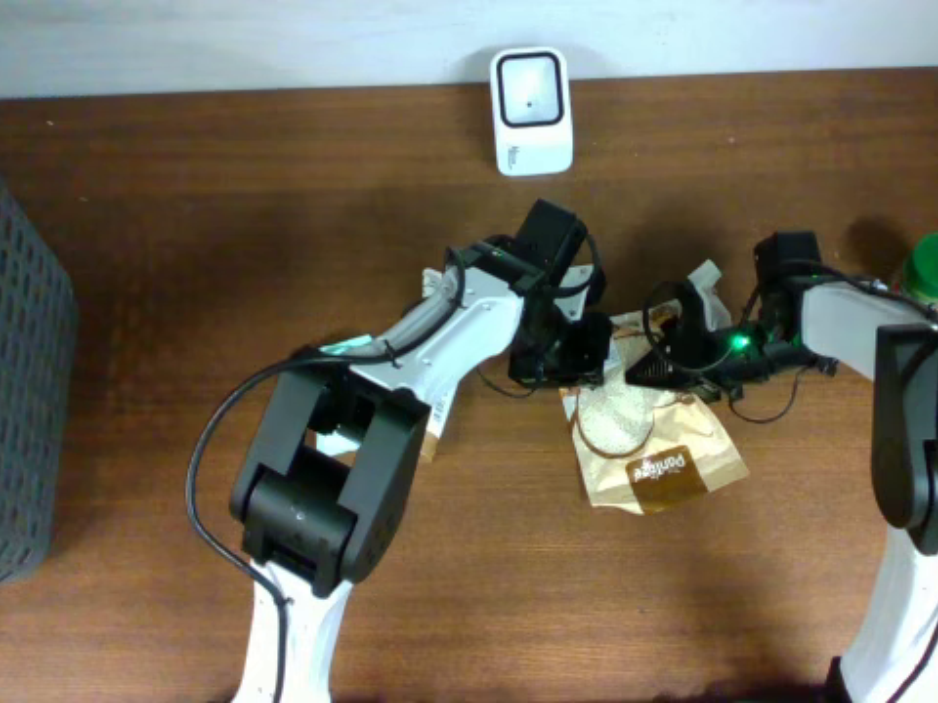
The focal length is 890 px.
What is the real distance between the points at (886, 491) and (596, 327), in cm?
34.4
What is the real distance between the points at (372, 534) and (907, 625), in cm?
36.7
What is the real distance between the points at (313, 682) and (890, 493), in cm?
42.0
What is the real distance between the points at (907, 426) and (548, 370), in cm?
38.1
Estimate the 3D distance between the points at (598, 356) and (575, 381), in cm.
4.2
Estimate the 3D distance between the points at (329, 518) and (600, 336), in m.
0.380
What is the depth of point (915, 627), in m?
0.605
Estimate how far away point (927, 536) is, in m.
0.542
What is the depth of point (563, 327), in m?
0.821
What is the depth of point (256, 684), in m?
0.628
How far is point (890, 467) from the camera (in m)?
0.556
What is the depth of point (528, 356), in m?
0.822
